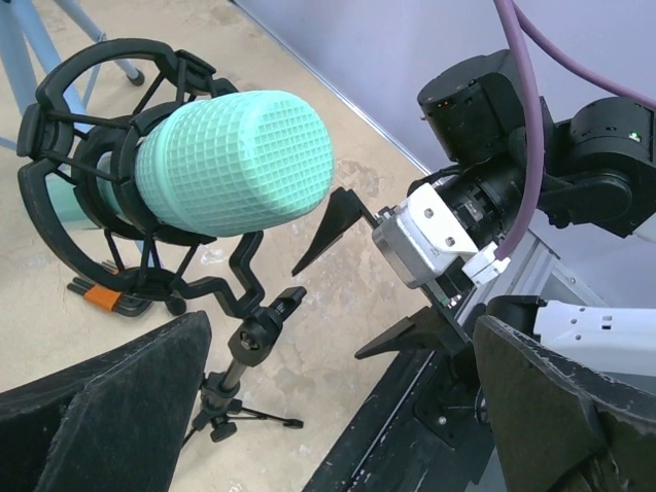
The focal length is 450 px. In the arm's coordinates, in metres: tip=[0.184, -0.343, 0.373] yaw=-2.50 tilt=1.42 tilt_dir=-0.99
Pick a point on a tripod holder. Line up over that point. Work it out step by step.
Tripod holder: pixel (252, 340)
Going straight down, the gripper lands at: (218, 457)
Gap right in the picture ≈ -0.019 m (measured parallel to the ground, though from here the point appears right of the landing spot)
Gap up in the picture ≈ 0.017 m
Picture right, in the arm's axes = (cos(yaw), sin(yaw)) = (cos(-2.50), sin(-2.50)) = (-0.801, -0.598)
Picture up, in the arm's axes = (-sin(yaw), cos(yaw)) = (0.598, -0.801)
Move = gap right × picture right + gap up × picture up = -0.019 × (-0.801, -0.598) + 0.017 × (0.598, -0.801) = (0.025, -0.002) m
Goal = tip + move = (0.184, -0.343) + (0.025, -0.002) = (0.209, -0.345) m
Length of the move = √(0.025² + (-0.002)²) = 0.025 m
Lined up before moving (within 0.02 m)? 0.025 ≥ 0.02, so no
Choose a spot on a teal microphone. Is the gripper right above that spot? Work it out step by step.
Teal microphone: pixel (234, 160)
Going straight down, the gripper lands at: (218, 457)
Gap right in the picture ≈ -0.044 m (measured parallel to the ground, though from here the point appears right of the landing spot)
Gap up in the picture ≈ 0.024 m
Picture right, in the arm's axes = (cos(yaw), sin(yaw)) = (cos(-2.50), sin(-2.50)) = (-0.801, -0.598)
Picture up, in the arm's axes = (-sin(yaw), cos(yaw)) = (0.598, -0.801)
Move = gap right × picture right + gap up × picture up = -0.044 × (-0.801, -0.598) + 0.024 × (0.598, -0.801) = (0.050, 0.007) m
Goal = tip + move = (0.184, -0.343) + (0.050, 0.007) = (0.234, -0.336) m
Length of the move = √(0.050² + 0.007²) = 0.050 m
Lined up (within 0.02 m)? 0.050 ≥ 0.02, so no
